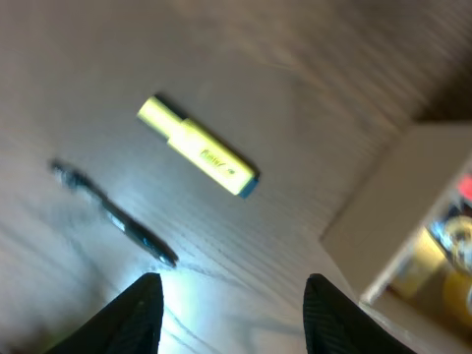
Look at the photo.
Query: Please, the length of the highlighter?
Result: Physically, the highlighter is about 114 millimetres in length.
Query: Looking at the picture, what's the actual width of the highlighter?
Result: Edge to edge, the highlighter spans 28 millimetres.
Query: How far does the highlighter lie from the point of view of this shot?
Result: Looking through the camera, the highlighter is about 266 millimetres away.
